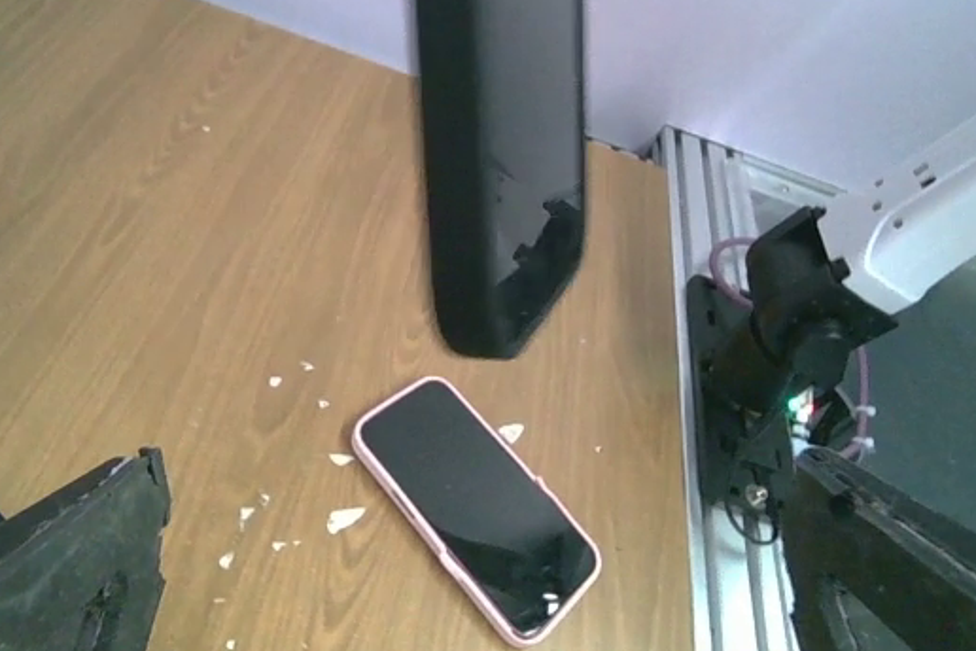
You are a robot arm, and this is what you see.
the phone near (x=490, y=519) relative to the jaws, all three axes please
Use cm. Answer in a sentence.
The move is 1 cm to the right, 25 cm down and 23 cm forward.

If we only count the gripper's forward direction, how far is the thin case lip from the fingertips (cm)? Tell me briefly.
25 cm in the pointing direction.

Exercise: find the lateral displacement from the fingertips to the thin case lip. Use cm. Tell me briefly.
For the thin case lip: 6 cm to the left.

